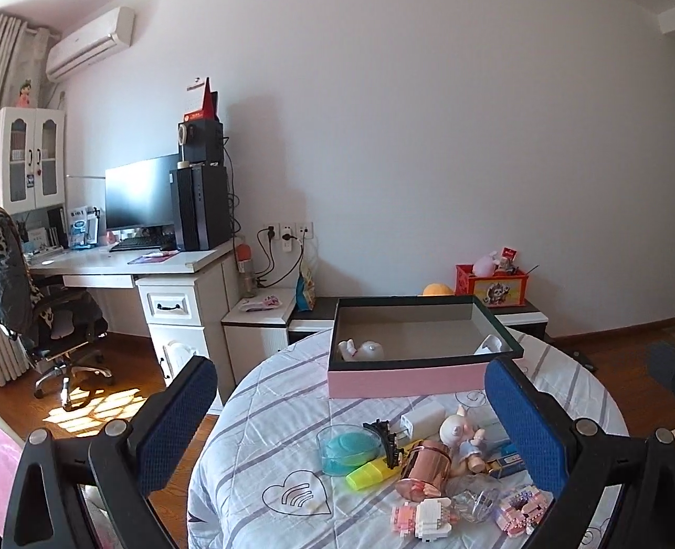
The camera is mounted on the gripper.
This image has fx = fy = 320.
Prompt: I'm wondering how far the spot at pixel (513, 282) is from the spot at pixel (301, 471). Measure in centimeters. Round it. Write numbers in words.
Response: one hundred forty-three centimetres

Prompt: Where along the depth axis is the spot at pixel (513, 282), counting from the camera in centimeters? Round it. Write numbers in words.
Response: one hundred forty-one centimetres

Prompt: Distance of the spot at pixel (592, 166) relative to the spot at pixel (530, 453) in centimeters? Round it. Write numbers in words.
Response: two hundred eleven centimetres

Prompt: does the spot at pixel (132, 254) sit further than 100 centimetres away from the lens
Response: yes

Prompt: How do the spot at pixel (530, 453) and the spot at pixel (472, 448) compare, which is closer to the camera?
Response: the spot at pixel (530, 453)

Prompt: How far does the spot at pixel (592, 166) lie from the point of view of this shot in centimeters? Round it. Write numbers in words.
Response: one hundred forty-one centimetres

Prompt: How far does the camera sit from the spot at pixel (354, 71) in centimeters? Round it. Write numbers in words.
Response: one hundred forty-one centimetres

